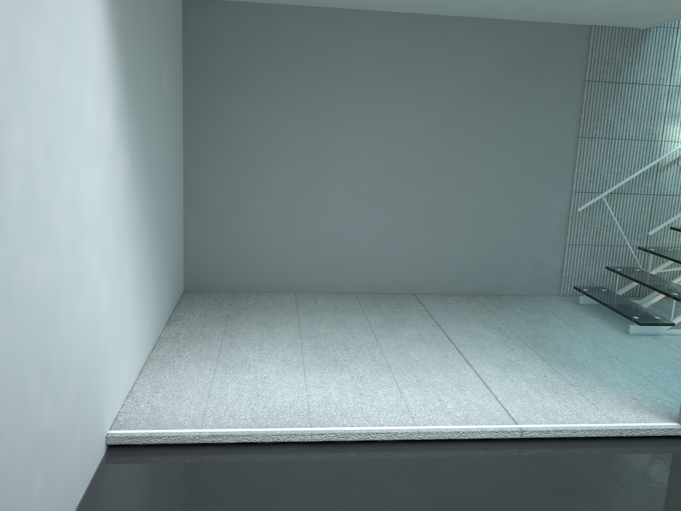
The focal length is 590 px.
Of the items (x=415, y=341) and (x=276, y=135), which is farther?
(x=276, y=135)

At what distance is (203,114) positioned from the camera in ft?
13.2

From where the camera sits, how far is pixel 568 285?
455cm

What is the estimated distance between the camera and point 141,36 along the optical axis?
9.04 feet

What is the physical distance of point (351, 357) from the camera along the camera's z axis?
318cm

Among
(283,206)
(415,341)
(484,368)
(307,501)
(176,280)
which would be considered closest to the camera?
(307,501)

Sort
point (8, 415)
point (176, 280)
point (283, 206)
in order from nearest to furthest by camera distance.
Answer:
1. point (8, 415)
2. point (176, 280)
3. point (283, 206)

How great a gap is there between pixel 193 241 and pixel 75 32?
8.04 feet

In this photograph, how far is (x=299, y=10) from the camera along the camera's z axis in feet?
13.0

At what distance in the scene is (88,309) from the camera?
2.04 m

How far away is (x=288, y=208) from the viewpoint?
422 centimetres

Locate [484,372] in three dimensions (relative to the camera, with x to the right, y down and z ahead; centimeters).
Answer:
(75, 71, 306)

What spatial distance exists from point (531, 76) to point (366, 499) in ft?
10.7

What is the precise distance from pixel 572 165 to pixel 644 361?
1.64 m

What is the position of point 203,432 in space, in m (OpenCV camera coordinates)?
(-0.55, 0.79, 2.35)

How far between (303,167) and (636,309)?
2450 millimetres

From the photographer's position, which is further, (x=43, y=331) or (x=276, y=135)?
(x=276, y=135)

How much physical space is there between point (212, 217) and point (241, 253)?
0.33m

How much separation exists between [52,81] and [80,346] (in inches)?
33.8

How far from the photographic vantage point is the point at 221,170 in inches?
162

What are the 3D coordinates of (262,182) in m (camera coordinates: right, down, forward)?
(-0.55, -0.37, 4.17)

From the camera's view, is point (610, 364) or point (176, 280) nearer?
point (610, 364)

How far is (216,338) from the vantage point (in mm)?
3366
